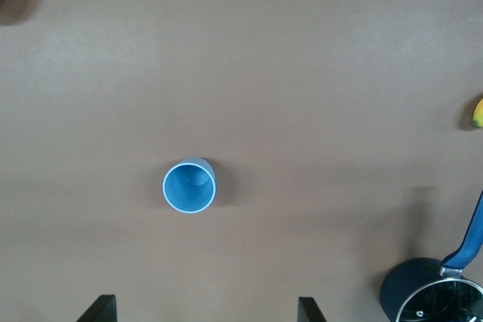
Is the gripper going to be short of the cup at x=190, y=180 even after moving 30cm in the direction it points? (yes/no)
yes
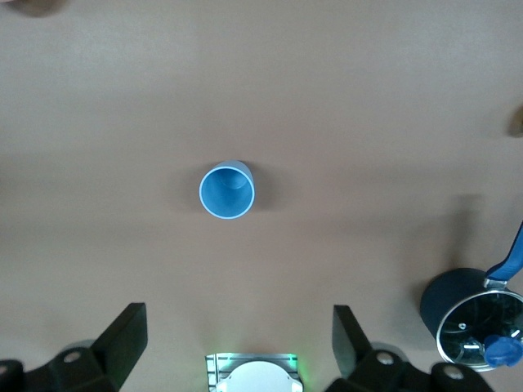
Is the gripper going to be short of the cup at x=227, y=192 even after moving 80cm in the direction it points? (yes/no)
no
